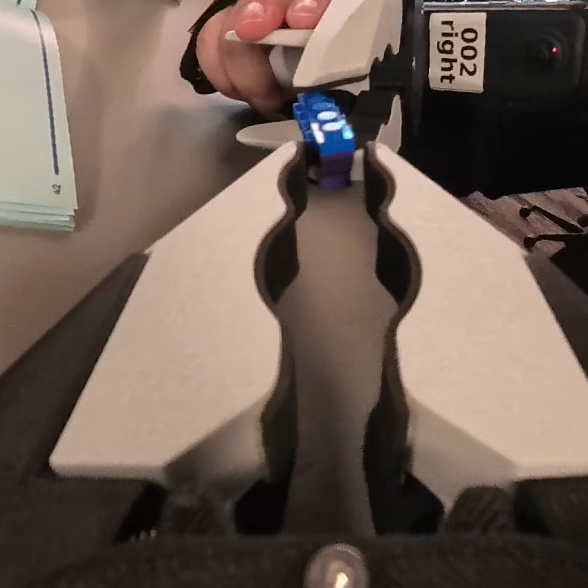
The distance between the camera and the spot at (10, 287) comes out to 16.5 cm.
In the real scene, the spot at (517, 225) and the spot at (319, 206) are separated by 287.2 cm, point to point.
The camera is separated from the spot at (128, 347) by 8.3 cm.
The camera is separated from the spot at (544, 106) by 34.7 cm.
